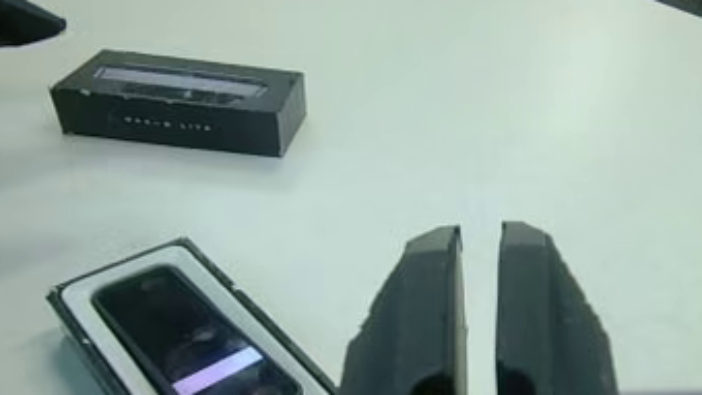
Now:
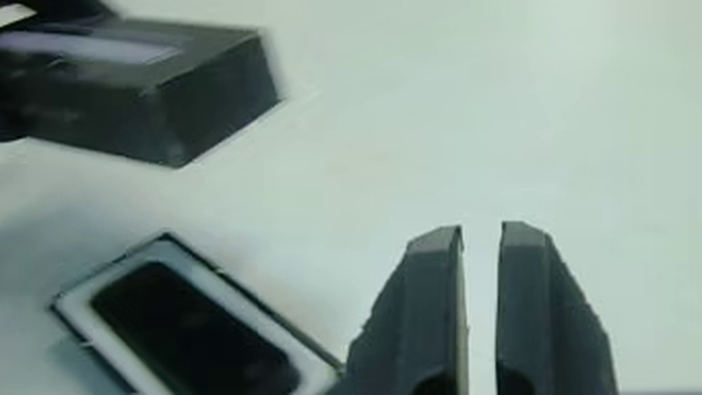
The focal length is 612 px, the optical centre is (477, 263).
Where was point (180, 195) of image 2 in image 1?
[196, 208]
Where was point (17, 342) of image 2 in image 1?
[7, 325]
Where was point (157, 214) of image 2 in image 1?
[173, 221]
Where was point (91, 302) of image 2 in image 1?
[94, 298]
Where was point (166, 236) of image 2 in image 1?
[181, 242]
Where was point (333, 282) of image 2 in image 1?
[338, 316]
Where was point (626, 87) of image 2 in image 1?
[642, 175]
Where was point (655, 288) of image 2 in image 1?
[654, 374]
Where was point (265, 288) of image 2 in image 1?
[269, 312]
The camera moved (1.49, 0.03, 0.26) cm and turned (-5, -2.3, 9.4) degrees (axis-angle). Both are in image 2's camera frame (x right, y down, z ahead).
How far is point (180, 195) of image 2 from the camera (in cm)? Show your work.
Same point in image 1: (196, 208)
Lens distortion: small
Corrected for the turn = (196, 208) rotated by (5, 2.3, -9.4) degrees = (213, 200)
Shift in x = 213 − 180 = 33 px
Pixels from centre = 213 − 477 = -264 px
Depth = (focal length × move right − pixels from centre × move ahead) ÷ shift = (612 × 1.49 − (-264) × 0.26) ÷ 33 = (911.88 − (-68.64)) ÷ 33 = 980.52 ÷ 33 = 29.7 cm
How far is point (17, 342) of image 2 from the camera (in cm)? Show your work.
Same point in image 1: (7, 325)
Lens distortion: small
Corrected for the turn = (7, 325) rotated by (5, 2.3, -9.4) degrees = (61, 342)
Shift in x = 61 − 17 = 44 px
Pixels from centre = 61 − 477 = -416 px
Depth = (focal length × move right − pixels from centre × move ahead) ÷ shift = (612 × 1.49 − (-416) × 0.26) ÷ 44 = (911.88 − (-108.16)) ÷ 44 = 1020.04 ÷ 44 = 23.2 cm
